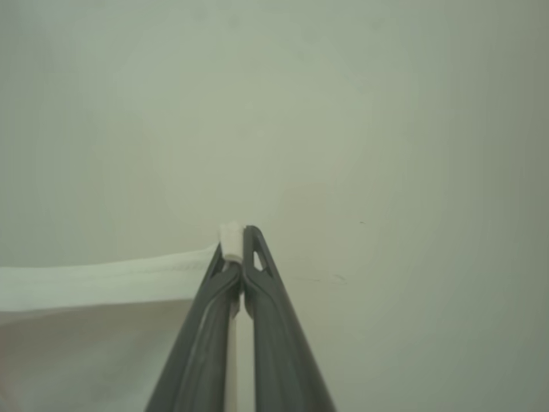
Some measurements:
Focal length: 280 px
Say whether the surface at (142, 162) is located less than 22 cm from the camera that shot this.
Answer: No.
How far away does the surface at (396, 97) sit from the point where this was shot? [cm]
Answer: Approximately 50.9 cm.
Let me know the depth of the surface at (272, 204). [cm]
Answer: Approximately 47.5 cm.
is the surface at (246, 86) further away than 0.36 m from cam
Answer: Yes.
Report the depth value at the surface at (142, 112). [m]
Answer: Approximately 0.518 m.
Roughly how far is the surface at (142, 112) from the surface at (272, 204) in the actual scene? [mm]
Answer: Approximately 300 mm.
